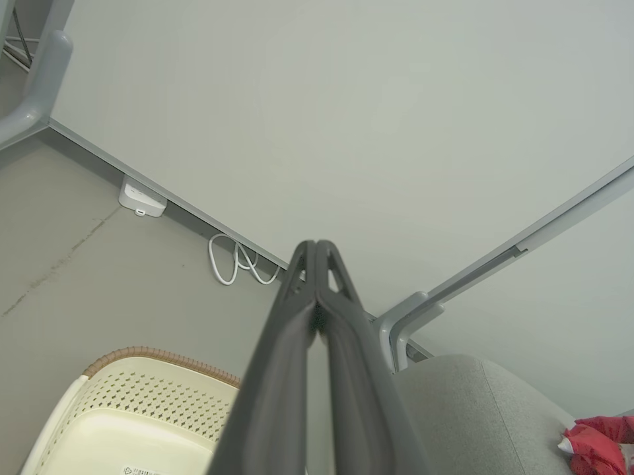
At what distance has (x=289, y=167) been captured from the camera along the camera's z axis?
67.2 cm

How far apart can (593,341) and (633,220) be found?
494 mm

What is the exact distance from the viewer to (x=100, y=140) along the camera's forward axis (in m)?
0.648

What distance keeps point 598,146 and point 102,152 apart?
1.020 m

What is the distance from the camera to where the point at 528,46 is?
1.701 ft

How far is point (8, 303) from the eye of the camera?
46.8 cm

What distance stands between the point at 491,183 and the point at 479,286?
0.322 m

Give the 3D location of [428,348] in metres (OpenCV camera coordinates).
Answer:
(0.364, 0.358, 1.043)

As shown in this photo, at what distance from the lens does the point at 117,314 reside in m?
0.564

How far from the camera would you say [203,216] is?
749mm

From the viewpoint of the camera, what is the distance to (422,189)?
27.30 inches

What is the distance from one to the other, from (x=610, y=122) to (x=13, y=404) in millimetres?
1074

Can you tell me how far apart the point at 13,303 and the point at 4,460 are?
21.2cm

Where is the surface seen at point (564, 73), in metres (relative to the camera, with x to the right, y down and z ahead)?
(0.445, -0.294, 0.540)

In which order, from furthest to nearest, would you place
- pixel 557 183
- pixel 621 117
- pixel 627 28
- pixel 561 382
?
pixel 561 382
pixel 557 183
pixel 621 117
pixel 627 28

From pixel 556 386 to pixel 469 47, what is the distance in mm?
1269

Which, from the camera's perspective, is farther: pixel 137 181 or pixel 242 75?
pixel 137 181

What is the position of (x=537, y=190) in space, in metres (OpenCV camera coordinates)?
(0.486, -0.103, 0.686)

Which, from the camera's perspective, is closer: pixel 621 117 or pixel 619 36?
pixel 619 36

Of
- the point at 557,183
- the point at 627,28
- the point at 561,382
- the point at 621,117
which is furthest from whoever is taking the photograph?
the point at 561,382

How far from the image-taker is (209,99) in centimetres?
59.4

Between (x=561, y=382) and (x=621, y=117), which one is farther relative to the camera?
(x=561, y=382)

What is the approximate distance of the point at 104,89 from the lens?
58.7 cm
